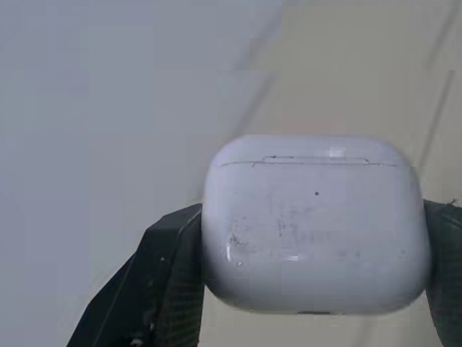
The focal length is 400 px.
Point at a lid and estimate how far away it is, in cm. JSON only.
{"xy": [313, 148], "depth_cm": 9.2}
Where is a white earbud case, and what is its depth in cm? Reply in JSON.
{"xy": [315, 223], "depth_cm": 8.0}
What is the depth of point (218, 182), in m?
0.09
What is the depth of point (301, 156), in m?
0.09
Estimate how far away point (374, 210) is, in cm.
8.3
